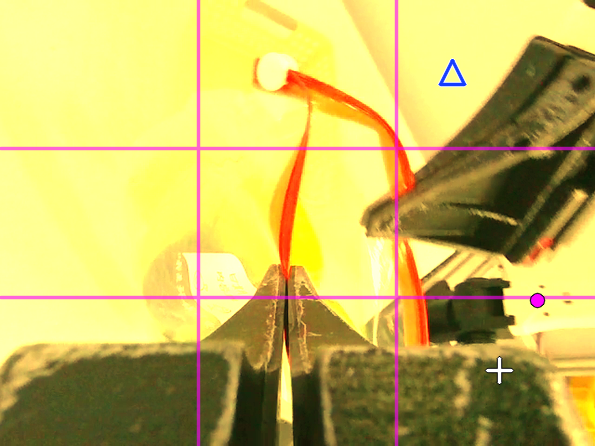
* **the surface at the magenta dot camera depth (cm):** 48.8
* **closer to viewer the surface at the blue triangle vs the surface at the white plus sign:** surface at the white plus sign
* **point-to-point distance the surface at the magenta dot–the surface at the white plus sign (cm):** 53.8
